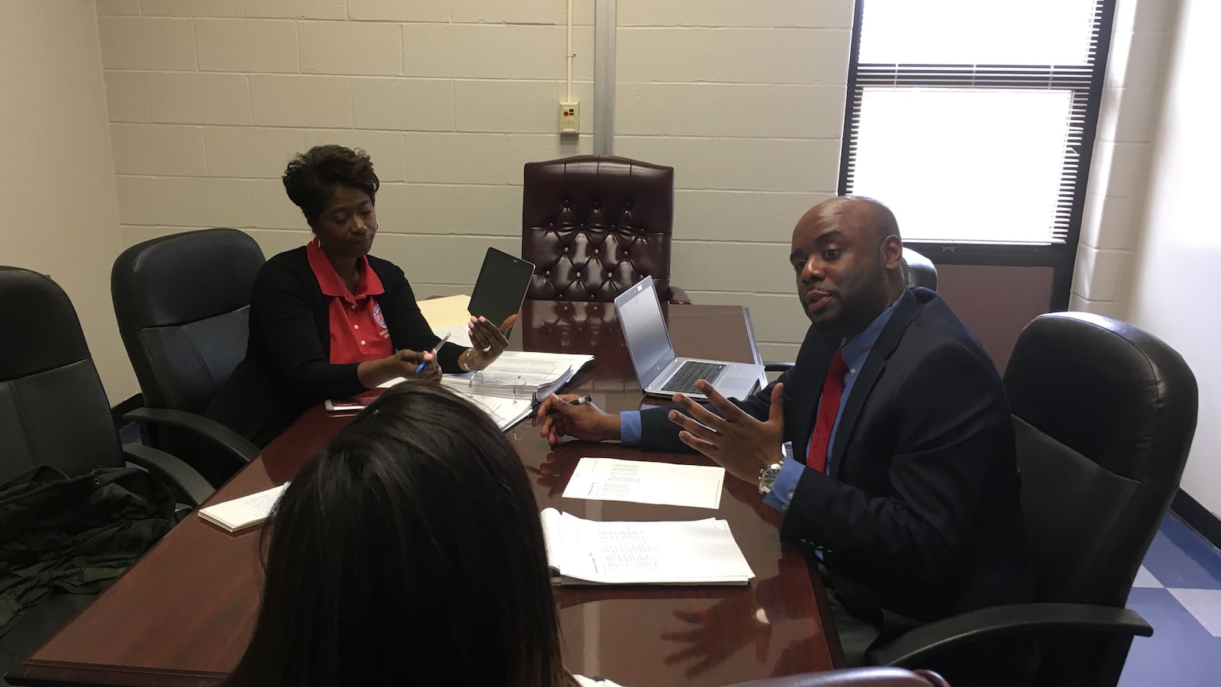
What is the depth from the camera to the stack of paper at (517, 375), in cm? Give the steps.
Edge pixels: (442, 382), (594, 358)
True size across the view ≈ 36.5 cm
Size in pixels = √((594 - 442)² + (382 - 358)²) = 154 px
Focal length ≈ 840 px
Distance = focal length × true size / size in pixels = 840 × 36.5 / 154 = 199.1 cm
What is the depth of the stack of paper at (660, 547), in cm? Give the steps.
Edge pixels: (545, 548), (745, 556)
True size across the view ≈ 28.3 cm
Size in pixels = √((745 - 545)² + (556 - 548)²) = 200 px
Distance = focal length × true size / size in pixels = 840 × 28.3 / 200 = 118.9 cm
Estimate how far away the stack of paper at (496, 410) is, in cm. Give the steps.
Edge pixels: (464, 396), (530, 403)
True size across the view ≈ 14.2 cm
Size in pixels = √((530 - 464)² + (403 - 396)²) = 66 px
Distance = focal length × true size / size in pixels = 840 × 14.2 / 66 = 180.7 cm
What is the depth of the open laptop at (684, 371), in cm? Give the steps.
Edge pixels: (615, 298), (744, 400)
True size across the view ≈ 39.6 cm
Size in pixels = √((744 - 615)² + (400 - 298)²) = 164 px
Distance = focal length × true size / size in pixels = 840 × 39.6 / 164 = 202.8 cm
